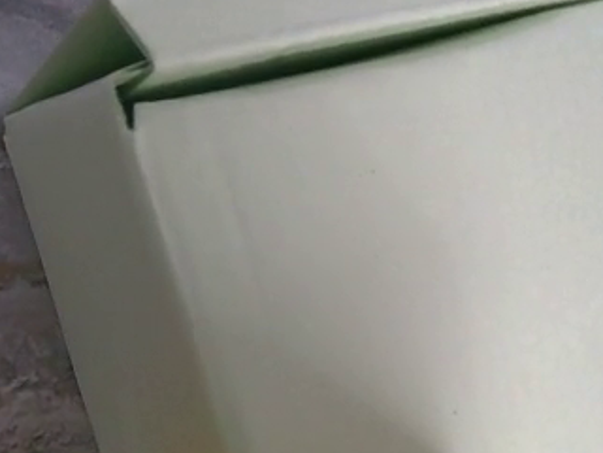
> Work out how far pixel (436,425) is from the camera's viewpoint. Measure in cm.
9.1
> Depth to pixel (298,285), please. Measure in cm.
8.0
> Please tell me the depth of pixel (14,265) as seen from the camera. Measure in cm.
9.9
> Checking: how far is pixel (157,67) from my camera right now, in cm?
6.9
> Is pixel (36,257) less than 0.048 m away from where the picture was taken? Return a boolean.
false
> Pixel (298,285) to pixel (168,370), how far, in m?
0.017
